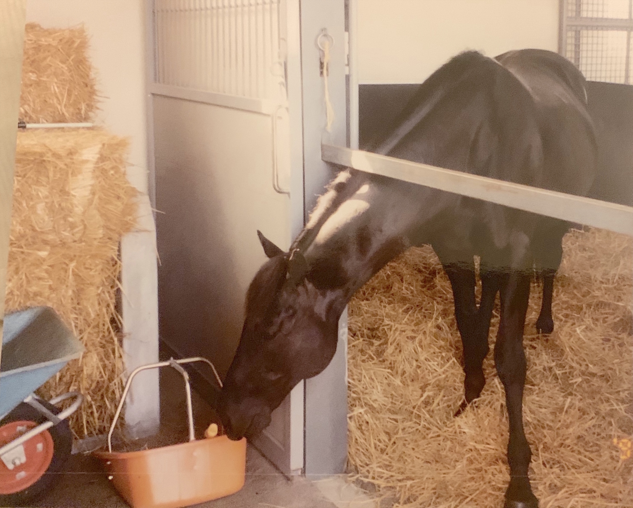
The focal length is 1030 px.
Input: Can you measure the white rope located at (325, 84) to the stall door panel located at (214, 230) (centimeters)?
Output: 77
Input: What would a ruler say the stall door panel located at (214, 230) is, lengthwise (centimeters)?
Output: 137
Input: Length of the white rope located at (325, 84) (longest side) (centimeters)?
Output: 30
